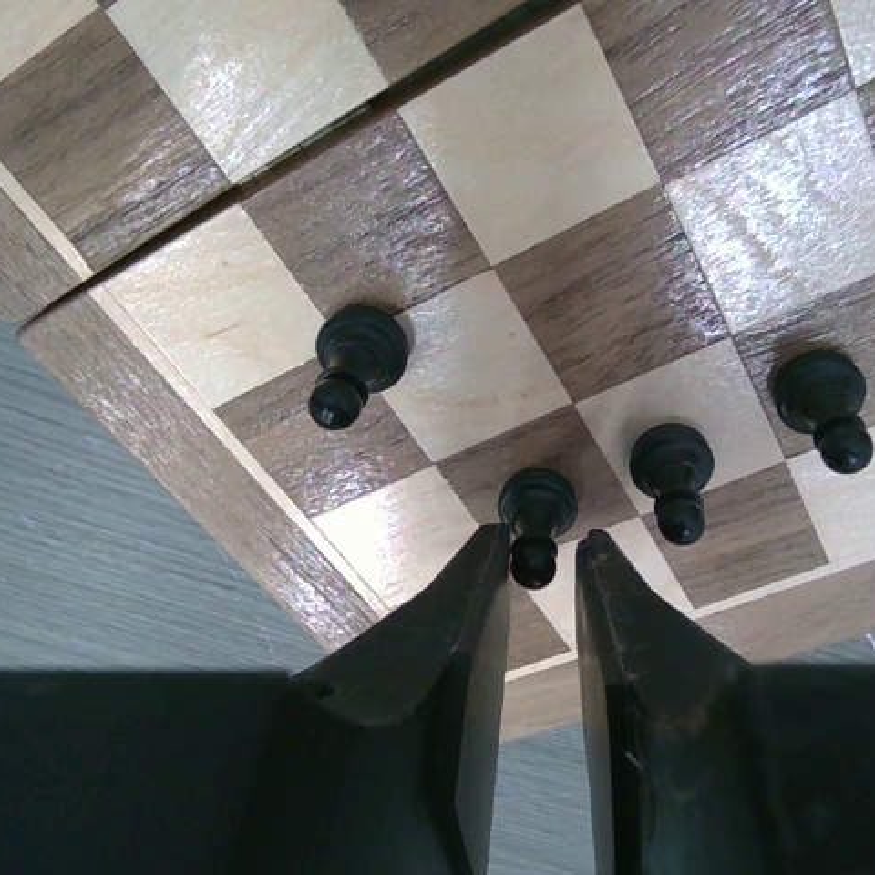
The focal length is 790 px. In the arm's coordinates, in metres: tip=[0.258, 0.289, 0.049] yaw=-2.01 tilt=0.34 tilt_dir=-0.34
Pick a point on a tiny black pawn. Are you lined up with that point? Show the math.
Tiny black pawn: at (361, 341)
Where the gripper would land: (537, 542)
Gap right in the image ≈ -0.029 m
Gap up in the image ≈ 0.041 m
Image right, in the arm's axes = (cos(yaw), sin(yaw)) = (cos(-2.01), sin(-2.01)) = (-0.425, -0.905)
Image up, in the arm's axes = (-sin(yaw), cos(yaw)) = (0.905, -0.425)
Move = gap right * image right + gap up * image up = -0.029 * (-0.425, -0.905) + 0.041 * (0.905, -0.425) = (0.049, 0.009) m
Goal = tip + move = (0.258, 0.289) + (0.049, 0.009) = (0.307, 0.298) m
Length of the move = sqrt(0.049^2 + 0.009^2) = 0.050 m
Lined up (within 0.02 m)? 0.050 >= 0.02, so no
